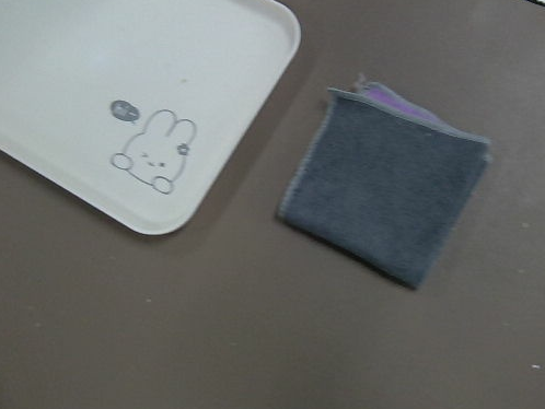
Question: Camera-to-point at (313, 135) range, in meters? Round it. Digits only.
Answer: 0.41

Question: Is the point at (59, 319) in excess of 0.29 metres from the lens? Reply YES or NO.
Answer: YES

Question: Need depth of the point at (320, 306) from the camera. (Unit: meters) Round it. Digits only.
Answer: 0.37

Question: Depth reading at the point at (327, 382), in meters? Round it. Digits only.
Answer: 0.36

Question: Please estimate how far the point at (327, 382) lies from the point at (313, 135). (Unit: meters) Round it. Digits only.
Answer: 0.19

